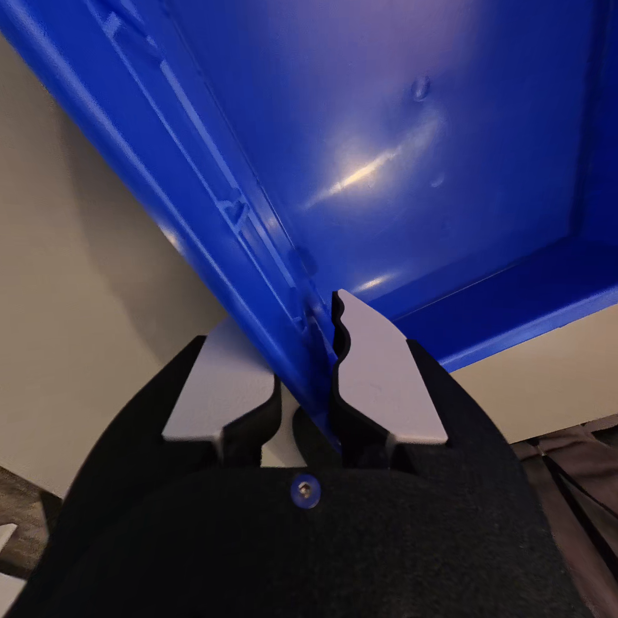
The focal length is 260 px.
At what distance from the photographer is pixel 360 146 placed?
140 millimetres

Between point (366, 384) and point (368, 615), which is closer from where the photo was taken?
point (368, 615)

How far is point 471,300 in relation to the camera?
187 mm

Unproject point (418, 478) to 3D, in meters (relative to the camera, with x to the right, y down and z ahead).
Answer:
(0.022, 0.034, 0.052)

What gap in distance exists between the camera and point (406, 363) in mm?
84

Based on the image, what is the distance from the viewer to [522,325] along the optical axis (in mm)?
161

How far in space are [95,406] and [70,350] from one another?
5.8 cm

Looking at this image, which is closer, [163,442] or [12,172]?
[163,442]

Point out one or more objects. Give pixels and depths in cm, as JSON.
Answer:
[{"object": "blue bin", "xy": [418, 140], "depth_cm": 14.1}]

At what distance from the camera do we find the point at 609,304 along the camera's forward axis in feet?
0.52

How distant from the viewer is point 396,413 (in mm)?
68

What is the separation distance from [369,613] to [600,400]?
17.07 inches

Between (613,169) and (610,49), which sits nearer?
(610,49)

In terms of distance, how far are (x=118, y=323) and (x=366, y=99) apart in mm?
198

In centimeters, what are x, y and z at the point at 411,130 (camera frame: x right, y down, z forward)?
(5.5, -9.5, 13.9)

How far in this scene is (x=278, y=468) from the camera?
2.09 inches

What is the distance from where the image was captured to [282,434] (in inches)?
10.16

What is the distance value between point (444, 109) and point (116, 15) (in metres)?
0.14
